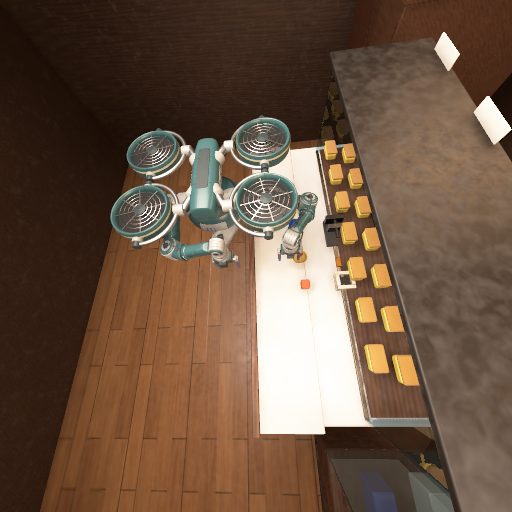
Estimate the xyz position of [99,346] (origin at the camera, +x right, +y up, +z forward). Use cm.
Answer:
(-158.9, -91.9, 215.3)

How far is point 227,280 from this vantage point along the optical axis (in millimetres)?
2274

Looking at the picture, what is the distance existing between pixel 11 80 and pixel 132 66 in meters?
0.95

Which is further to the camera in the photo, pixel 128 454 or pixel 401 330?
pixel 128 454

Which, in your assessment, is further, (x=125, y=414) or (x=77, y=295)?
(x=77, y=295)

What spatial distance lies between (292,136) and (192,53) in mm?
1407

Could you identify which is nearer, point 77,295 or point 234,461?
point 234,461

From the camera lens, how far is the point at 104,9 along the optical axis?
5.635 feet

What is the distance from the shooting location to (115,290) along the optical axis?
7.762 ft

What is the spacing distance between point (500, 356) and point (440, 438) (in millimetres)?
259

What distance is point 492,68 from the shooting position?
1.41 metres

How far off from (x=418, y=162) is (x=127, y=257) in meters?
2.76

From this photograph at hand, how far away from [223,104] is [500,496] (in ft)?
10.24

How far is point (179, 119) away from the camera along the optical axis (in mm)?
2575

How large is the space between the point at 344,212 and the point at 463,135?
63.6 cm

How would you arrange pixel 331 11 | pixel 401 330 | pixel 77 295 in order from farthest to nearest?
pixel 77 295 → pixel 331 11 → pixel 401 330

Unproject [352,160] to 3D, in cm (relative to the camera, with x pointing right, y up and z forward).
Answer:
(67.3, 66.6, 147.8)

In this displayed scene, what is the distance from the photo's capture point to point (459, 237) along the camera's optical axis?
0.66 m

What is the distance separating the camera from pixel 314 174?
1.56 m

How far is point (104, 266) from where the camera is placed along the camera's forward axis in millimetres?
2495

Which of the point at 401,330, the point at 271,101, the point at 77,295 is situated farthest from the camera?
the point at 271,101

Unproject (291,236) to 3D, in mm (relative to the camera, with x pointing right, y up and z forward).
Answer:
(138, 76, 826)

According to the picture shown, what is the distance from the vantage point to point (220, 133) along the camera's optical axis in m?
2.76
